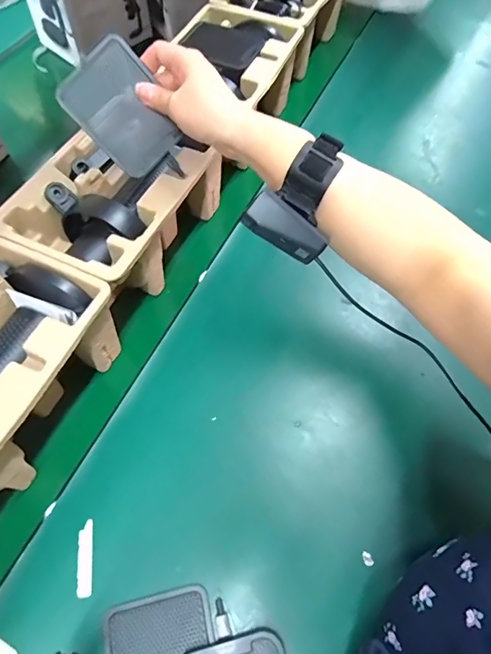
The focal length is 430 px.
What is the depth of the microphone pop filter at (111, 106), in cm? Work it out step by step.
Edges: (82, 61), (171, 155)
True size: about 12.1 cm
Apparent size = sqrt((171 - 82)^2 + (155 - 61)^2) = 129 px
Distance from the camera = focal length * true size / apparent size = 430 * 12.1 / 129 = 40.3 cm
